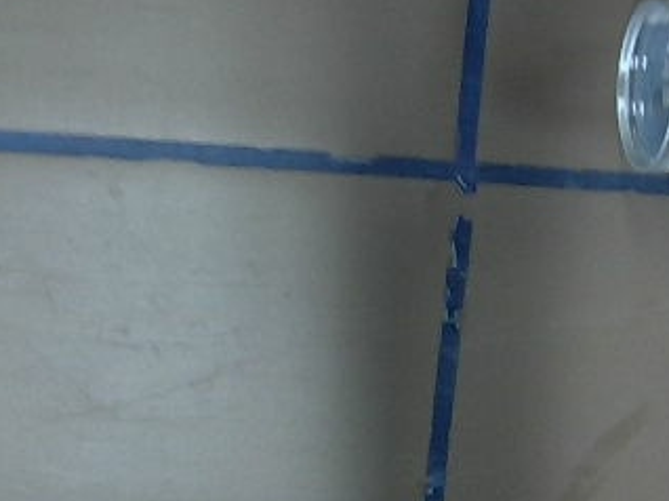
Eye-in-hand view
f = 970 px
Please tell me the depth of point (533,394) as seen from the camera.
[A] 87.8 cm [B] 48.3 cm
B
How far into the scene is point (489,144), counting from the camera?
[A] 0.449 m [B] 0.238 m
A
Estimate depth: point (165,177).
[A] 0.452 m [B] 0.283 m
A
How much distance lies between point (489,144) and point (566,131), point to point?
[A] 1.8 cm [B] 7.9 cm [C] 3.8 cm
C
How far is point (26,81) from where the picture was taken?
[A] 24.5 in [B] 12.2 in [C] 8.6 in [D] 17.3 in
D
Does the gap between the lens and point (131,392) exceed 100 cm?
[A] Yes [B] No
B
